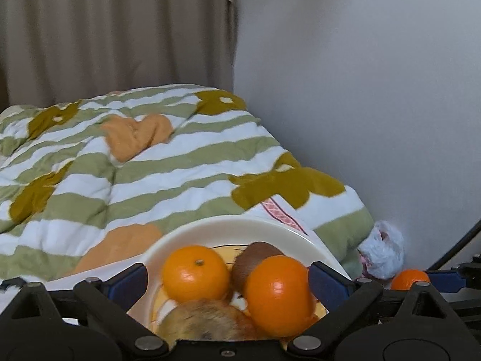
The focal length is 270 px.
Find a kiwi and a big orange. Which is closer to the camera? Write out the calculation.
Kiwi: at (257, 252), depth ≈ 23.3 cm
Big orange: at (193, 273), depth ≈ 20.6 cm
Depths: 20.6 < 23.3
Closer: big orange
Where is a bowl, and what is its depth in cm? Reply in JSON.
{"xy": [239, 229], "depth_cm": 27.6}
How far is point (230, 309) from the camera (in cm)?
17.4
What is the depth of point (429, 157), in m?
0.49
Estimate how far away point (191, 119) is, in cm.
84.0
